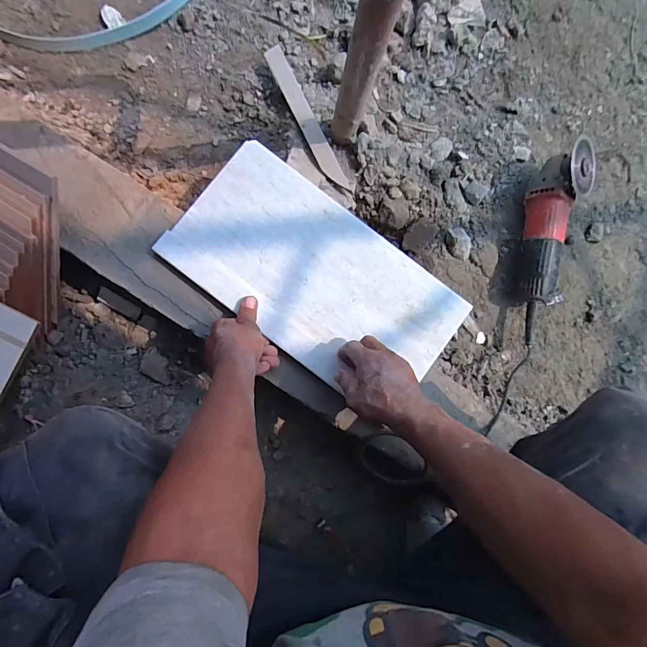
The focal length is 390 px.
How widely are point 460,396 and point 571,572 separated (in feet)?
1.000

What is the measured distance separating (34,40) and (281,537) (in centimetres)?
92.9

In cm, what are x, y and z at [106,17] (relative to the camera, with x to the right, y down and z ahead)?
(-37.1, -52.4, 66.2)

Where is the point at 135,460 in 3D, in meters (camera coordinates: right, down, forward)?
(-0.158, 0.115, 0.325)

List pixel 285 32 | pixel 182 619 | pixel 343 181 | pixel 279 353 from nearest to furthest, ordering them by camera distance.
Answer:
pixel 182 619, pixel 279 353, pixel 343 181, pixel 285 32

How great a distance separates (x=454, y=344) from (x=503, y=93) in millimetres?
494

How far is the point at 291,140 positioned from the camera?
0.639m

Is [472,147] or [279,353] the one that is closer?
[279,353]

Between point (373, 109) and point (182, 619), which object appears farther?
point (373, 109)

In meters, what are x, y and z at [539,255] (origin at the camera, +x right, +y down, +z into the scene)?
(0.355, -0.112, 0.635)

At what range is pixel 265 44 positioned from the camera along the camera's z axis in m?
0.692

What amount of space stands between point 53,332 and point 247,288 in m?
0.351

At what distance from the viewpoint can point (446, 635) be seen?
0.851 ft

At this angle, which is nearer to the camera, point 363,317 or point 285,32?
point 363,317

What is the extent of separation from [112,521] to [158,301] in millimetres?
314

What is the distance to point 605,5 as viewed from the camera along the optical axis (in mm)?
773

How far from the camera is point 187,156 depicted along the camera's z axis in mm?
658

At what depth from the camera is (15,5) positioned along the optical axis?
670mm

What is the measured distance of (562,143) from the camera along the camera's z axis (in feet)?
2.371

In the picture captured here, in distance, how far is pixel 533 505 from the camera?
28.4cm

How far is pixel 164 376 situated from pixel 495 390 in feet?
1.798

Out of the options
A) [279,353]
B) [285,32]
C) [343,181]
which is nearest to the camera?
[279,353]

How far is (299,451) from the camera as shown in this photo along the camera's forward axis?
0.633 m
